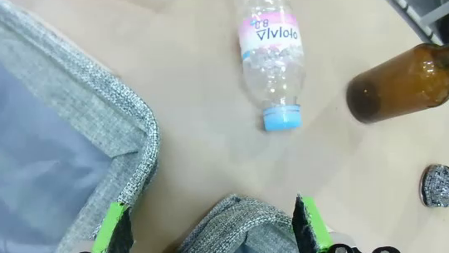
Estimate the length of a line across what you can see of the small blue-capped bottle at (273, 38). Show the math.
Real size ~ 5.2 cm
Edges: (239, 44), (300, 35)
Size in pixels = sqrt((300 - 239)**2 + (44 - 35)**2) = 62 px
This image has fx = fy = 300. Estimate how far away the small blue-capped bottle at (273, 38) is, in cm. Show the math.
Depth = focal length * real size / size in pixels = 300 * 5.2 / 62 = 25.2 cm
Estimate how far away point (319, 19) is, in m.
0.301
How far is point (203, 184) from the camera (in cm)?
26.1
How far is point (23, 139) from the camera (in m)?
0.236
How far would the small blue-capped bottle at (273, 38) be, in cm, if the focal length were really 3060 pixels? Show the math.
Depth = focal length * real size / size in pixels = 3060 * 5.2 / 62 = 256.6 cm
